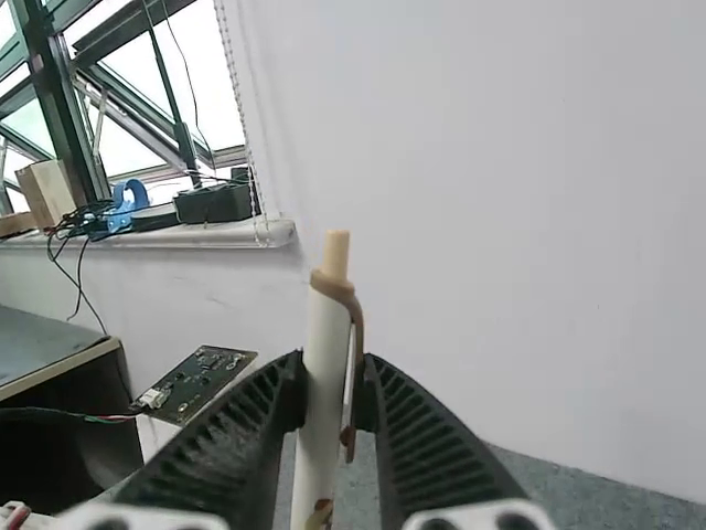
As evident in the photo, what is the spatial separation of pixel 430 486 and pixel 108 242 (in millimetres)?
1286

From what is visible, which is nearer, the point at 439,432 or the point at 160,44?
the point at 439,432

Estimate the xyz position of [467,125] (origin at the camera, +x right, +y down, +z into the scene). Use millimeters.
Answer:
(107, -145, 513)

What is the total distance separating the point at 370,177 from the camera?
61.9 centimetres

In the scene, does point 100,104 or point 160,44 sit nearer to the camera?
point 160,44

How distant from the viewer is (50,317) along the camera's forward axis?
1667 millimetres

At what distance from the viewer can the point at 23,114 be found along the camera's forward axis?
1854mm

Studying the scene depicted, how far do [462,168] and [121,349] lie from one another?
1.209 metres

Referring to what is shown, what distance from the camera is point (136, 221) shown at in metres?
1.138

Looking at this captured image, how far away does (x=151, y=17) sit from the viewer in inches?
44.26

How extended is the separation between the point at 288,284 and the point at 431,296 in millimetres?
275

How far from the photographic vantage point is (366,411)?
0.120m

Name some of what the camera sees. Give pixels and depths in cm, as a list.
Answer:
- pen [325,353]: 12.2 cm

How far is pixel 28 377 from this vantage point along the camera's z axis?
1.238 m

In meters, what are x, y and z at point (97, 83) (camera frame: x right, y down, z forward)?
(-0.757, -0.519, 1.421)

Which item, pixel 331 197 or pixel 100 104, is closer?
pixel 331 197

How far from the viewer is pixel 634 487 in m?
0.479

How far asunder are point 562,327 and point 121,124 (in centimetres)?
135.7
